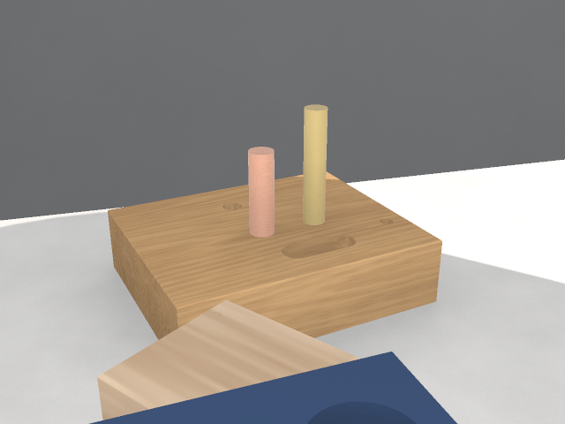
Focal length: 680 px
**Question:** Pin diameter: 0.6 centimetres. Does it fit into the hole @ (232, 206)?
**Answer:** Yes.

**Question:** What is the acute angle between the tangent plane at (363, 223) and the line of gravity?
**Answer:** About 90°.

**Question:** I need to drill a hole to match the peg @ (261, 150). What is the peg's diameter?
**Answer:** About 1.0 centimetres.

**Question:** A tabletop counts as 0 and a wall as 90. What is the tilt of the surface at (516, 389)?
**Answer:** About 0°.

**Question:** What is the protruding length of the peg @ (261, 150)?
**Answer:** About 3.5 centimetres.

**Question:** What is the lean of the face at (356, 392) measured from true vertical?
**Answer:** About 90°.

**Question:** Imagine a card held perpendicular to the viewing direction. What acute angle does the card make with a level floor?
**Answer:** About 67°.

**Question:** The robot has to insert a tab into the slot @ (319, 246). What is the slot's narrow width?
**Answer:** About 1.2 centimetres.

